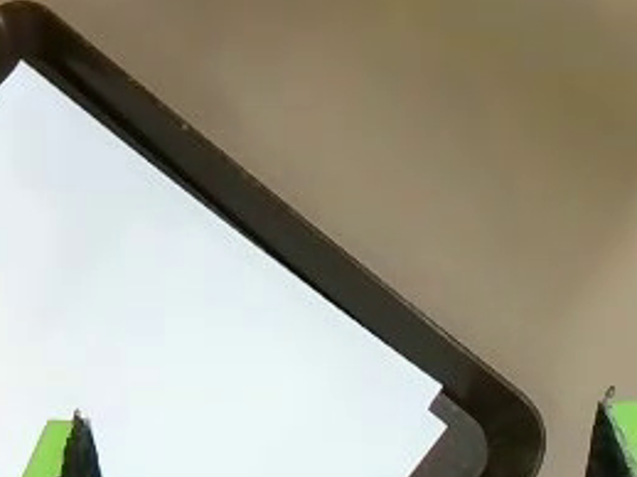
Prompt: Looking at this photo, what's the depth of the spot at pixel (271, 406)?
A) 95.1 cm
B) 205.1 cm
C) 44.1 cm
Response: C

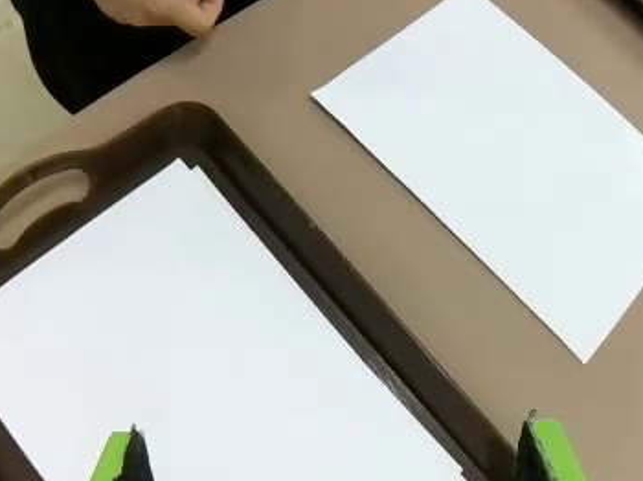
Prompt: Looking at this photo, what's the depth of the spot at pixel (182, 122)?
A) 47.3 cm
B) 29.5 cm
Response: A

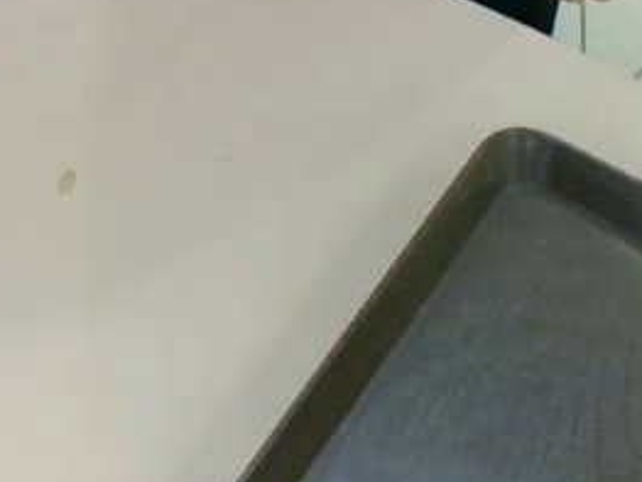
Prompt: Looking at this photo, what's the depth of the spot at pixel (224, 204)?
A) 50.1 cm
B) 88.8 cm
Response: A

